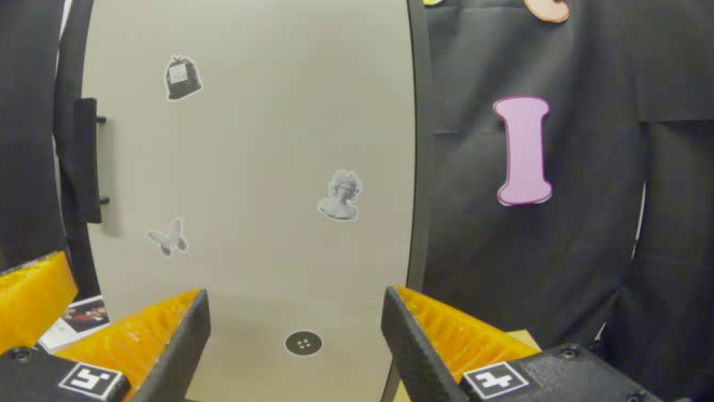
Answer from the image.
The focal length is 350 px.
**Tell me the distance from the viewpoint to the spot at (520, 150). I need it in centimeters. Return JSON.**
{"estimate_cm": 74.6}

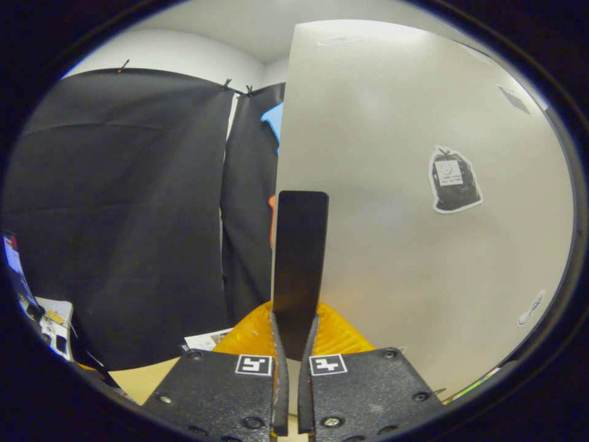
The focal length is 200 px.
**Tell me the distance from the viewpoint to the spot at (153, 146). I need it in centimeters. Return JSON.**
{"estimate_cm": 66.3}

